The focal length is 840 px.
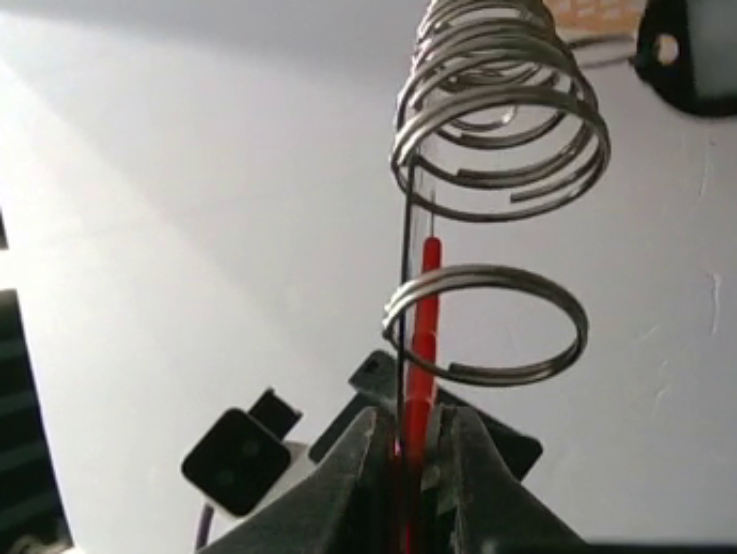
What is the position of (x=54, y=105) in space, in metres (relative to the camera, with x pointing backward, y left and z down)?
(-1.007, 0.354, -0.193)

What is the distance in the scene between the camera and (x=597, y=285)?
0.791 metres

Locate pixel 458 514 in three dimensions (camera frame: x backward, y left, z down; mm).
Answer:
(-90, -10, 26)

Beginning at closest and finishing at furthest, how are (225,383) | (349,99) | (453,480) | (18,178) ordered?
(453,480) → (349,99) → (225,383) → (18,178)

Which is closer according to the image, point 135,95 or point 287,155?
point 287,155

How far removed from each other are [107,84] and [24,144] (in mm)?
136

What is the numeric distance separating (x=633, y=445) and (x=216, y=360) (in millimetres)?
458

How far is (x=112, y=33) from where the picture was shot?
0.968 metres

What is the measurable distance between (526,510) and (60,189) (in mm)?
1001

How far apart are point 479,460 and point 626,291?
0.710 meters

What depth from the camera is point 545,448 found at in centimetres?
82.6

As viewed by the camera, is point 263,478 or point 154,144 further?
point 154,144

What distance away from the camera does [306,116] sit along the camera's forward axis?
0.887 meters

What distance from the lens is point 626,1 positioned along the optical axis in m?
0.680

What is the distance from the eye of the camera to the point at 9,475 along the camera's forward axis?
2339 millimetres

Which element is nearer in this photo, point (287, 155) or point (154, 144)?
point (287, 155)

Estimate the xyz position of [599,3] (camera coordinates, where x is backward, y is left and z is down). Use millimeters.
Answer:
(-691, -192, -226)

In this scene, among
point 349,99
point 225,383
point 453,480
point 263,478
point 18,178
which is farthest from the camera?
point 18,178

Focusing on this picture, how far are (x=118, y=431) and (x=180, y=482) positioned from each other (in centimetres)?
9.9

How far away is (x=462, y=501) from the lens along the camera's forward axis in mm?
93

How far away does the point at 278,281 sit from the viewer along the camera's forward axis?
91.4 cm

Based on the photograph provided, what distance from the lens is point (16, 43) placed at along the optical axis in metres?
1.021

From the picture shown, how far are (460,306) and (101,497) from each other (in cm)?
50.7
